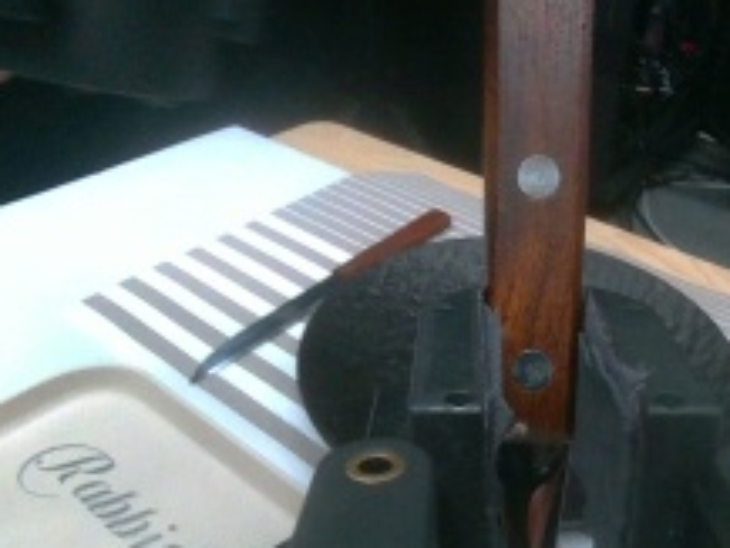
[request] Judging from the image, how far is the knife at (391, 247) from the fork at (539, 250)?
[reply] 36.7 cm
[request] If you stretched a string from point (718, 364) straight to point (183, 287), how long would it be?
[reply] 29.3 cm
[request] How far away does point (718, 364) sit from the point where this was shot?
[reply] 32.9 cm
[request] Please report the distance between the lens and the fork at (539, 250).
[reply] 8.5 cm
